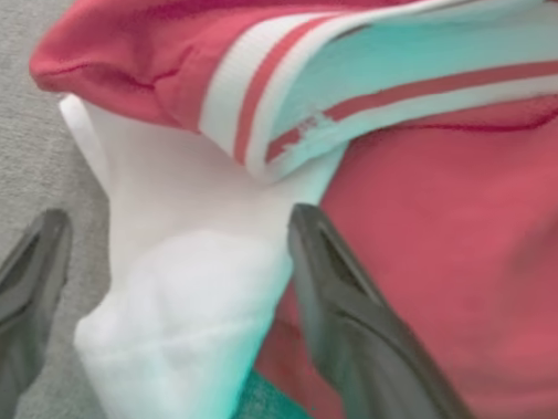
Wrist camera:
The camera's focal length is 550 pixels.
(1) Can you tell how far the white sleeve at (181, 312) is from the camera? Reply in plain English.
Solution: The depth is 104 millimeters.
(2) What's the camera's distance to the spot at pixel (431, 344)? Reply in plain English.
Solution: Roughly 104 millimeters.
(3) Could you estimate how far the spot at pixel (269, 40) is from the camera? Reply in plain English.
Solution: Approximately 100 millimeters.
